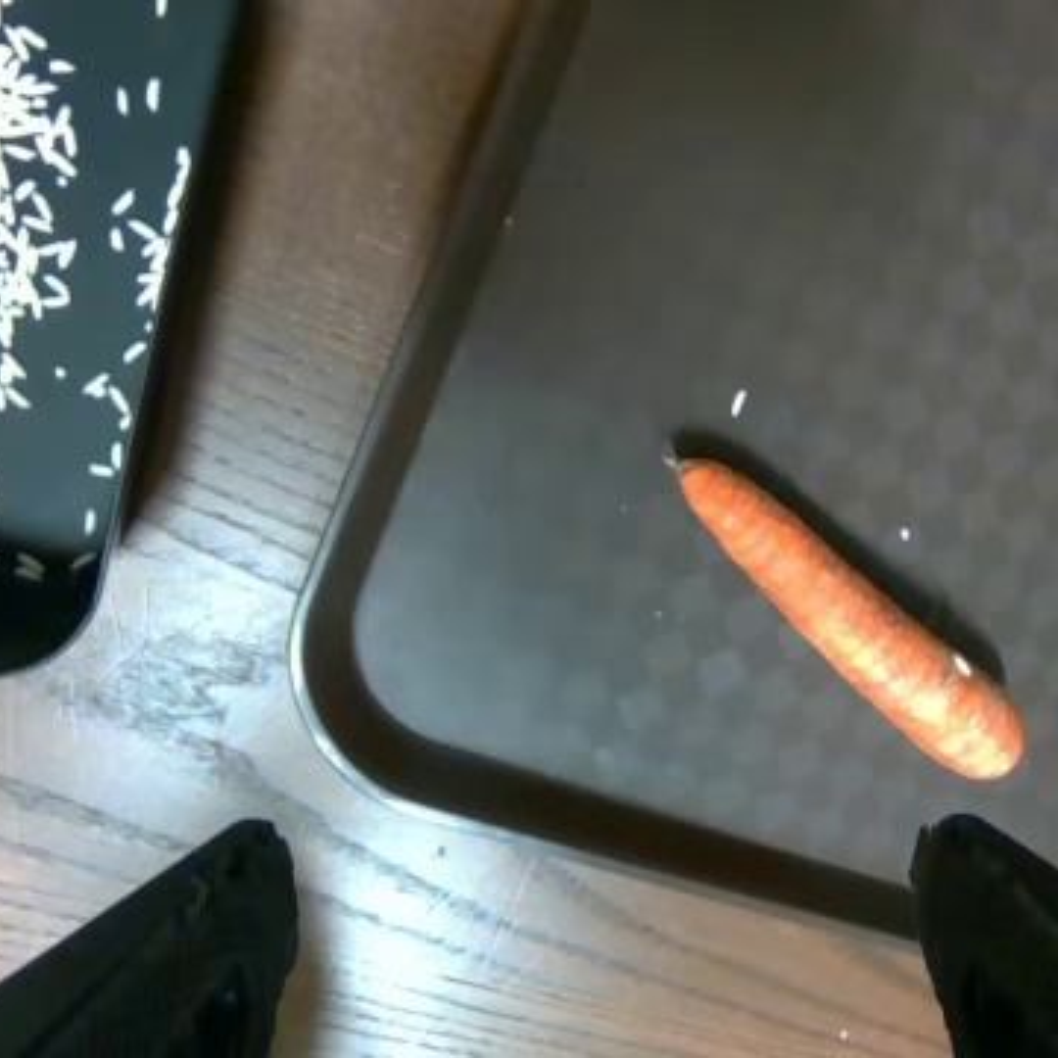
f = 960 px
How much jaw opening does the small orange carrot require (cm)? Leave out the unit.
2.1

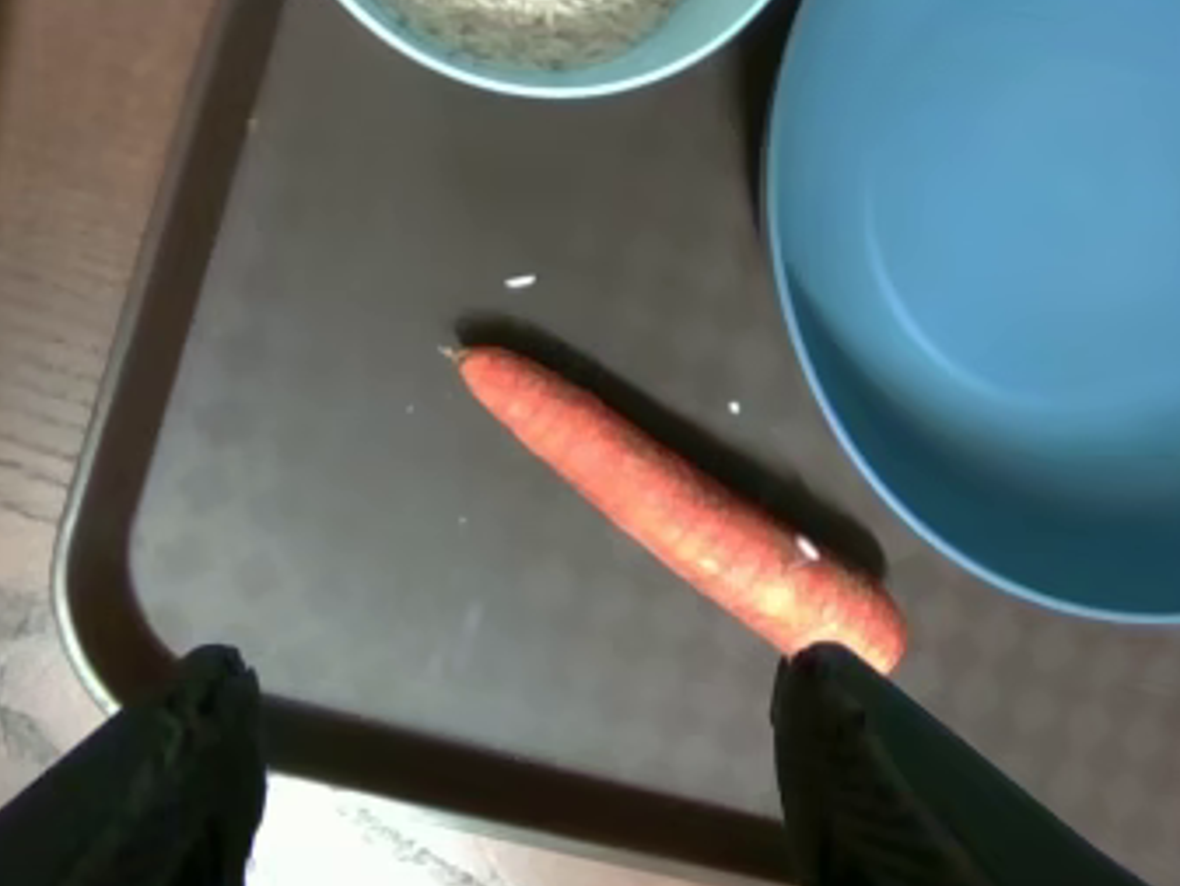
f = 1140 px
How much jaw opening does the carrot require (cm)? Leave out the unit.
2.2

